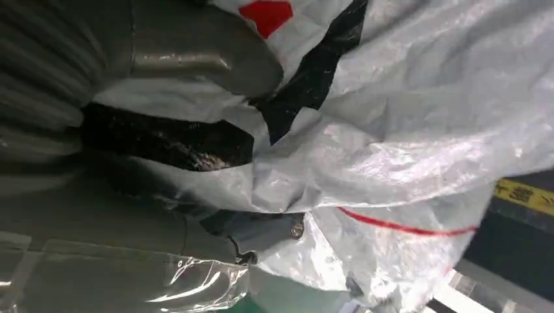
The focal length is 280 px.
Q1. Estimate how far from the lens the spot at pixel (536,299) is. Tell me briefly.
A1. In camera coordinates, the spot at pixel (536,299) has a depth of 197 millimeters.

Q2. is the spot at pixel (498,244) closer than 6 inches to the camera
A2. no

